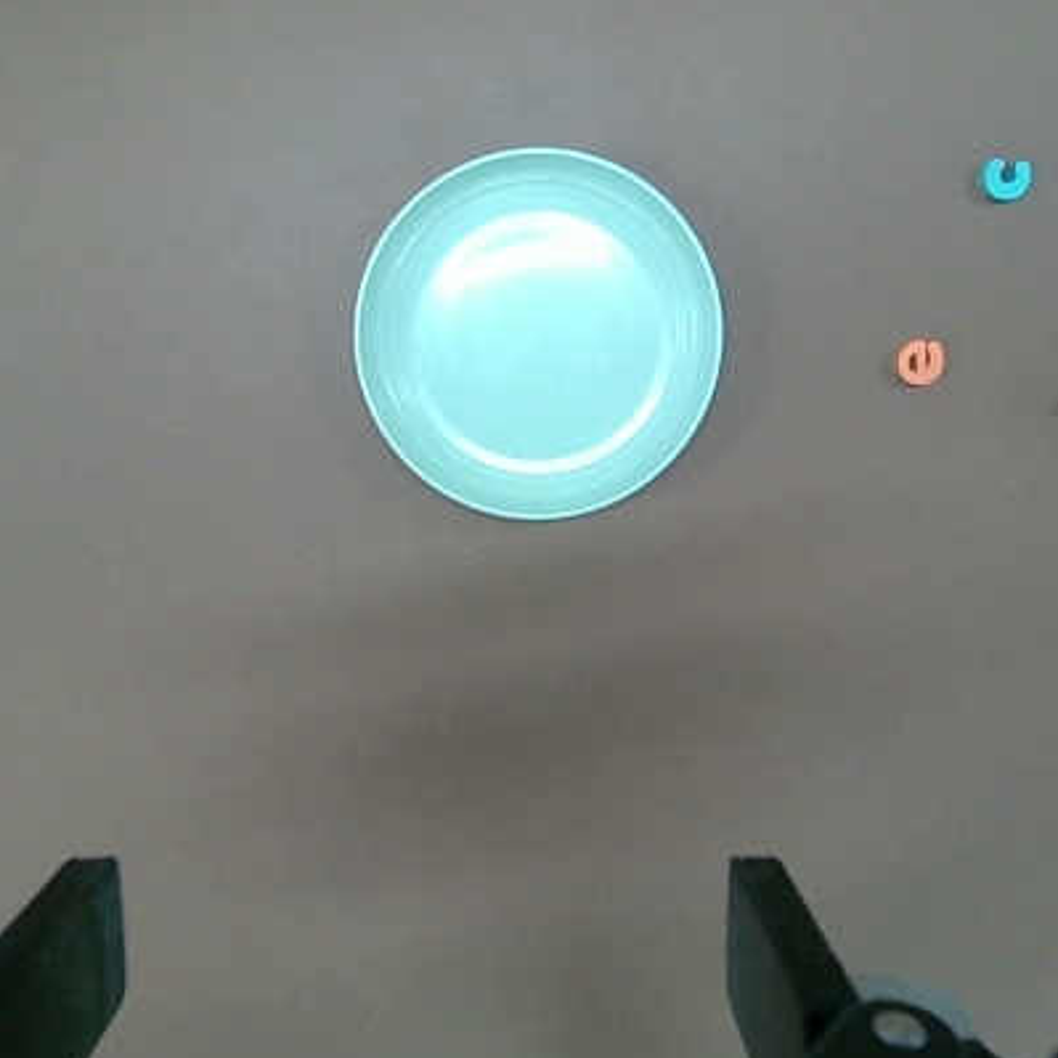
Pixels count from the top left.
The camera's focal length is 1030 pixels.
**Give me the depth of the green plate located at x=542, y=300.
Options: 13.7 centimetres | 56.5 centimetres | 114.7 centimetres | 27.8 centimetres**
56.5 centimetres

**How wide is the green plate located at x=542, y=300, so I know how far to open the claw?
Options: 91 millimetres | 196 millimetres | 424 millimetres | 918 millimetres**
196 millimetres

